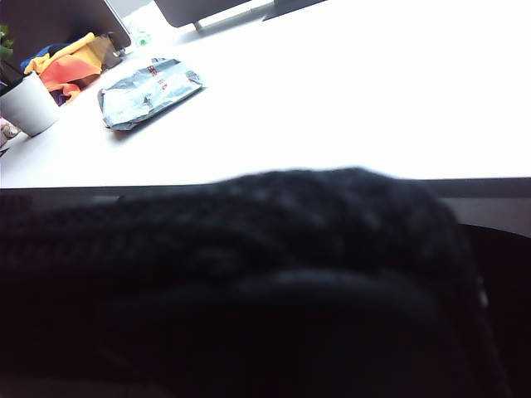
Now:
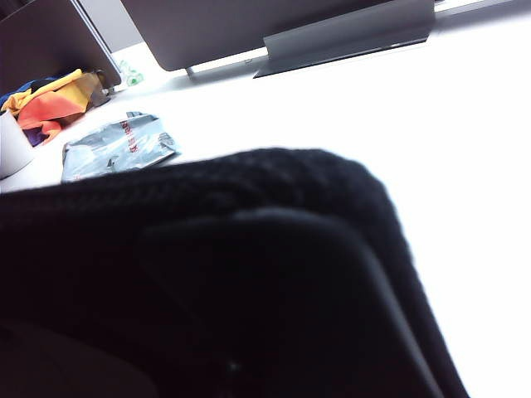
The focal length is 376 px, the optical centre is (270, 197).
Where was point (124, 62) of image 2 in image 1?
[132, 24]
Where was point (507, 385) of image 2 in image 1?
[484, 167]
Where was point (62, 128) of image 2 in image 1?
[81, 89]
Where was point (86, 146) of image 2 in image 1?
[120, 89]
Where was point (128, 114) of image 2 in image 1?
[152, 60]
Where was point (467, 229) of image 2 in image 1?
[456, 91]
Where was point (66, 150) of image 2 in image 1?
[103, 94]
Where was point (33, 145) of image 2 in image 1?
[58, 105]
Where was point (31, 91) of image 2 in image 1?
[50, 55]
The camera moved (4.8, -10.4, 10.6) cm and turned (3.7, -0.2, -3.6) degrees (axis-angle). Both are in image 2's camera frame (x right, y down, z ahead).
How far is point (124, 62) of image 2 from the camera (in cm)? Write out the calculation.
In image 1: (132, 24)
Lens distortion: small
Corrected for the turn = (132, 24) rotated by (-3.7, 0.2, 3.6) degrees = (147, 45)
Disparity in x = 147 - 124 = 23 px
Pixels from centre = 147 - 270 = -123 px
Depth = (focal length * move right - pixels from centre * move ahead) / disparity = (376 * 4.8 - (-123) * 10.6) / 23 = (1804.8 - (-1303.8)) / 23 = 3108.6 / 23 = 135.2 cm
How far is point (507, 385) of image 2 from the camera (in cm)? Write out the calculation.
In image 1: (484, 167)
Lens distortion: small
Corrected for the turn = (484, 167) rotated by (-3.7, 0.2, 3.6) degrees = (486, 205)
Disparity in y = 205 - 385 = -180 px
Pixels from centre = 205 - 197 = 8 px
Depth = (focal length * move down - pixels from centre * move ahead) / disparity = (376 * (-10.4) - 8 * 10.6) / (-180) = (-3910.4 - 84.8) / (-180) = -3995.2 / (-180) = 22.2 cm
